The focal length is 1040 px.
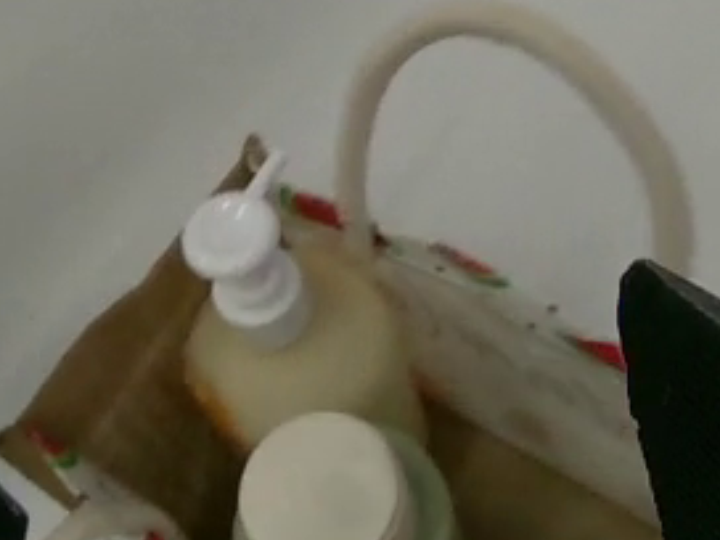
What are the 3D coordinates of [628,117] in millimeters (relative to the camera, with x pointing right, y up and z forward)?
(65, 37, 249)

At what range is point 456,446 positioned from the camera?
464 mm

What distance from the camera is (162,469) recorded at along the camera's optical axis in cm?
40.5

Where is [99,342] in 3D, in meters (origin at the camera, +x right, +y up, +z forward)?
(-0.088, -0.024, 0.351)

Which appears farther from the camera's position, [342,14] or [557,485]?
[342,14]

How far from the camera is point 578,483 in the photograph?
0.444 meters

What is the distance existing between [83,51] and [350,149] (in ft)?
1.287

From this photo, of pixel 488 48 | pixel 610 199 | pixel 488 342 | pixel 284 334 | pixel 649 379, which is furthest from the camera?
pixel 488 48

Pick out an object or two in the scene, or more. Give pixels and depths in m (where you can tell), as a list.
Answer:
- cream rope handle [602, 83]
- cream bottle [284, 342]: 0.356 m
- pale cylinder [337, 536]: 0.299 m

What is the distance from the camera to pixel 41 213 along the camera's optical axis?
587mm

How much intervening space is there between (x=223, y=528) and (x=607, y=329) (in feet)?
0.632

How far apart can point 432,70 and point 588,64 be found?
344 mm

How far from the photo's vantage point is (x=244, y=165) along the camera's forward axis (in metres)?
0.373

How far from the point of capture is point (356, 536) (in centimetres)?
29.9

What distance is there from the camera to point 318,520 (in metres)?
0.302

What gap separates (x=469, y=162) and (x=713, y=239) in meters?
0.127

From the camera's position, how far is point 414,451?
0.334 m

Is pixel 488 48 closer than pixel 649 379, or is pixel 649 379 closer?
pixel 649 379
